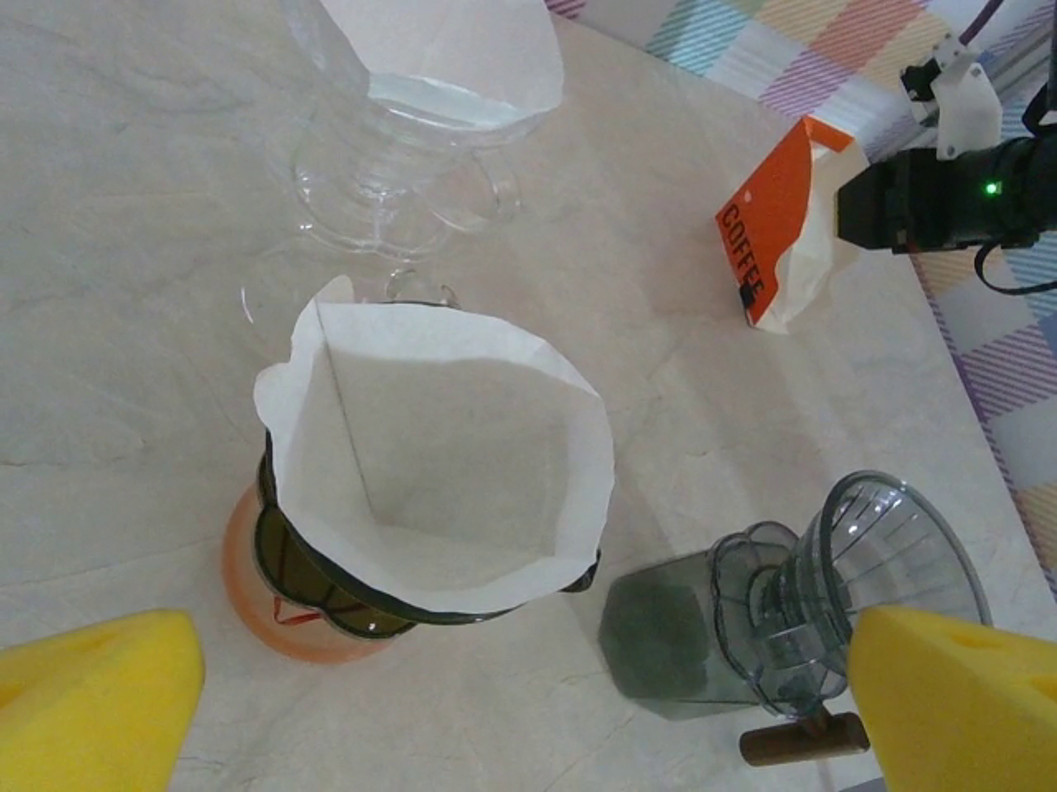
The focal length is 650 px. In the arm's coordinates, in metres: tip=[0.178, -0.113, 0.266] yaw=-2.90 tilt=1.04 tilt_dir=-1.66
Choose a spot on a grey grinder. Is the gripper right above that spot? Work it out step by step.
Grey grinder: pixel (793, 594)
Spot straight below the gripper: (244, 716)
Offset right in the image ≈ 0.192 m
Offset up in the image ≈ 0.044 m
Image right, in the arm's axes = (cos(yaw), sin(yaw)) = (cos(-2.90), sin(-2.90)) = (-0.971, -0.239)
Image up, in the arm's axes = (-sin(yaw), cos(yaw)) = (0.239, -0.971)
Move = offset right · image right + offset up · image up = 0.192 · (-0.971, -0.239) + 0.044 · (0.239, -0.971) = (-0.176, -0.089) m
Goal = tip + move = (0.178, -0.113) + (-0.176, -0.089) = (0.002, -0.202) m
Distance to move = √((-0.176)² + (-0.089)²) = 0.197 m
Lined up (within 0.02 m)? 0.197 ≥ 0.02, so no
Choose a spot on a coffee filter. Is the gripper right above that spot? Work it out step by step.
Coffee filter: pixel (433, 454)
Spot straight below the gripper: (244, 716)
Offset right in the image ≈ 0.031 m
Offset up in the image ≈ 0.082 m
Image right, in the arm's axes = (cos(yaw), sin(yaw)) = (cos(-2.90), sin(-2.90)) = (-0.971, -0.239)
Image up, in the arm's axes = (-sin(yaw), cos(yaw)) = (0.239, -0.971)
Move = offset right · image right + offset up · image up = 0.031 · (-0.971, -0.239) + 0.082 · (0.239, -0.971) = (-0.011, -0.087) m
Goal = tip + move = (0.178, -0.113) + (-0.011, -0.087) = (0.167, -0.200) m
Distance to move = √((-0.011)² + (-0.087)²) = 0.088 m
Lined up (within 0.02 m)? 0.088 ≥ 0.02, so no
